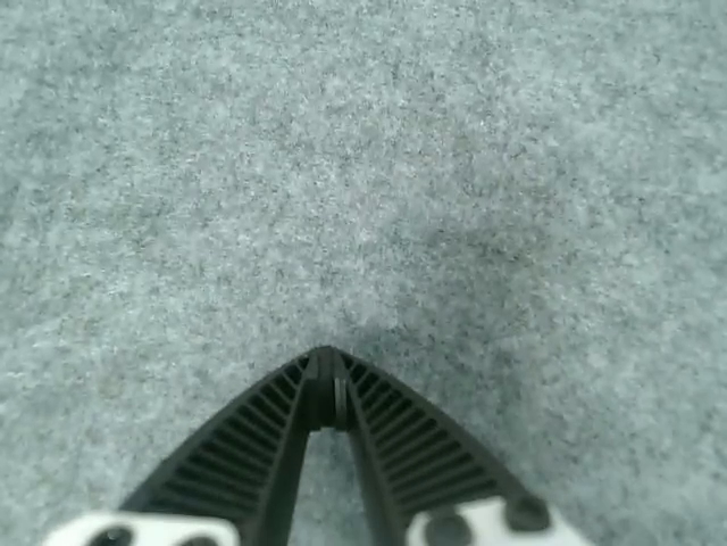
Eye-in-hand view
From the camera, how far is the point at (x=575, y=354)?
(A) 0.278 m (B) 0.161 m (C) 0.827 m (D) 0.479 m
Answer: (B)
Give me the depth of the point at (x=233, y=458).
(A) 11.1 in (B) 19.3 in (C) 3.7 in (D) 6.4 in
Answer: (C)
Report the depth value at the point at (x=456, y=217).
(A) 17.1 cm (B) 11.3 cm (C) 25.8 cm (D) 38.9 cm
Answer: (A)
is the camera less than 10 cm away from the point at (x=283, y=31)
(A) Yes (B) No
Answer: (B)
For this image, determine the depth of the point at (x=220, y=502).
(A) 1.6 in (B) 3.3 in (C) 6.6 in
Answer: (B)
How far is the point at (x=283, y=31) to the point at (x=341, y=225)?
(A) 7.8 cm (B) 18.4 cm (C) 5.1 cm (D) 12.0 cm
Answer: (A)
